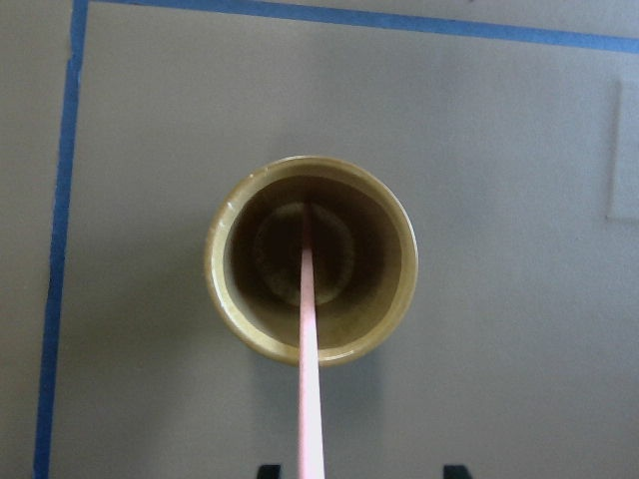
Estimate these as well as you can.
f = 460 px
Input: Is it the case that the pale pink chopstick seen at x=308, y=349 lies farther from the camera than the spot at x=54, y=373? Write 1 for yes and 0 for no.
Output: 0
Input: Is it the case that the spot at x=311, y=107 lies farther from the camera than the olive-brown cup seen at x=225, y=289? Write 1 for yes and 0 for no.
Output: 1
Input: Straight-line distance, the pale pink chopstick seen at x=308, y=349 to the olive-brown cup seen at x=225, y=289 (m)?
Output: 0.040 m
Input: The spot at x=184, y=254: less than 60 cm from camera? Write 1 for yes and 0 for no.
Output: 1
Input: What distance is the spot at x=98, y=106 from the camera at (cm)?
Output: 30.1 cm
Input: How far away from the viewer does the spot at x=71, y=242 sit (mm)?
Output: 300 mm
